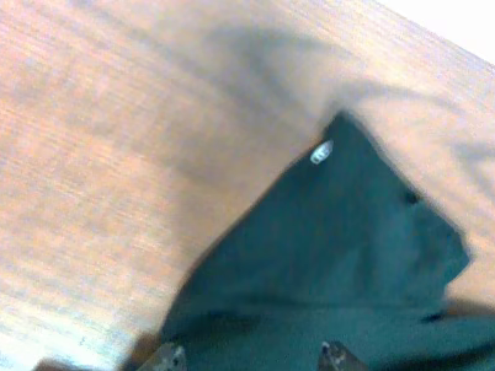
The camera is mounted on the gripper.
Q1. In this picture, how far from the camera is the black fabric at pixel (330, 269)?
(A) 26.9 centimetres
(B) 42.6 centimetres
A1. (A) 26.9 centimetres

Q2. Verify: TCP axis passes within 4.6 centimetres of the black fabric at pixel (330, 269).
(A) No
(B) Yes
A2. (A) No

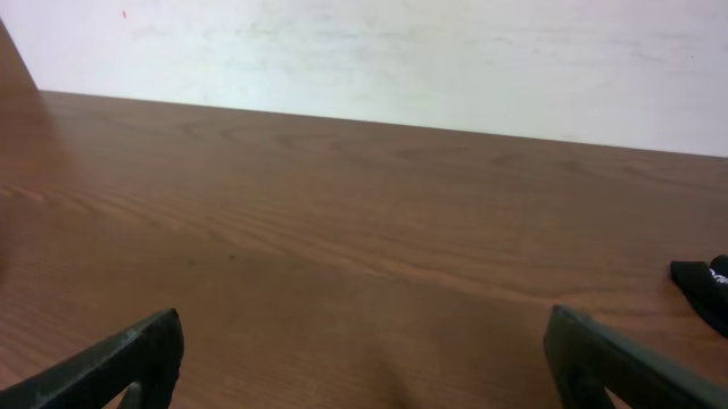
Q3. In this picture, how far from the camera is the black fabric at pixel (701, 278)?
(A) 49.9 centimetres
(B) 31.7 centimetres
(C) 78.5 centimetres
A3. (B) 31.7 centimetres

